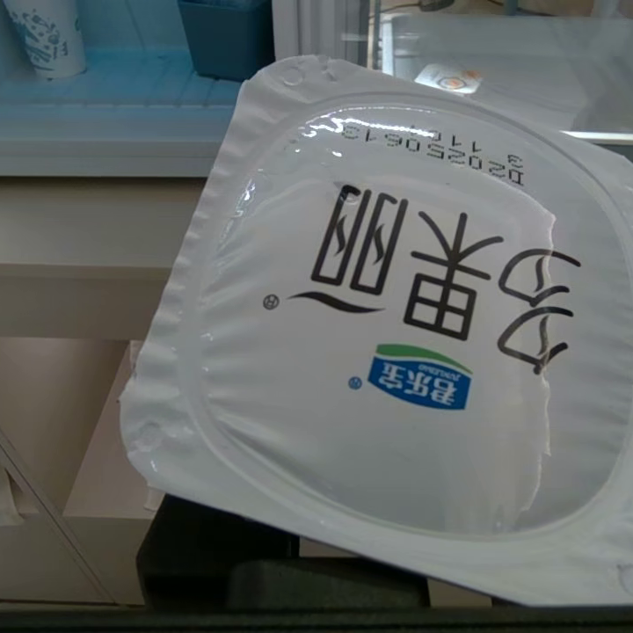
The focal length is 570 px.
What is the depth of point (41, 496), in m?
0.801
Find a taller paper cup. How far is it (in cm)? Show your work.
Pixel: (50, 32)
Edge pixels: (21, 41), (80, 29)
Span in the image = √((80 − 21)² + (41 − 29)²) = 60 px
True span ≈ 5.9 cm
Distance = focal length × true span / span in the image = 570 × 5.9 / 60 = 56.0 cm
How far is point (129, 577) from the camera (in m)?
1.003
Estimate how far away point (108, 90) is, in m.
0.584
